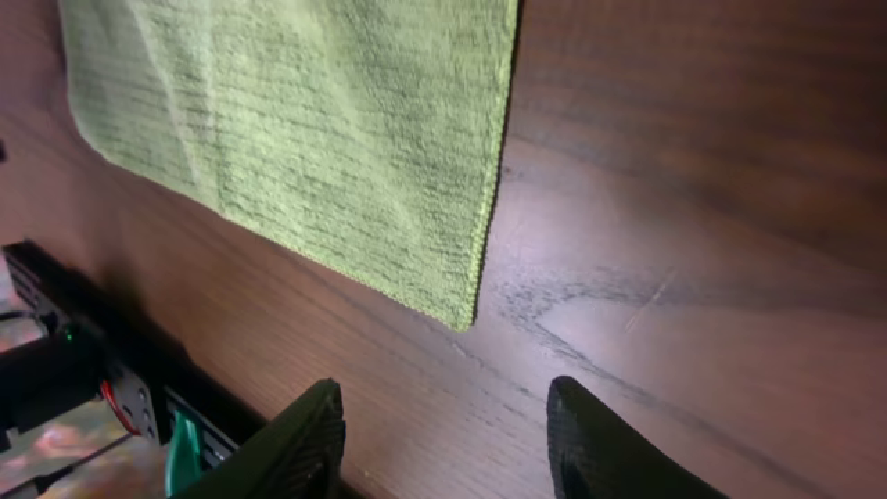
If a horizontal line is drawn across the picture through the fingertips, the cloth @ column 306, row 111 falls above it.
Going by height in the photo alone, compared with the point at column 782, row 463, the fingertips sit higher.
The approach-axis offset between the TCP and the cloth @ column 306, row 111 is 12 centimeters.
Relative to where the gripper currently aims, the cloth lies 6 centimeters left and 4 centimeters up.
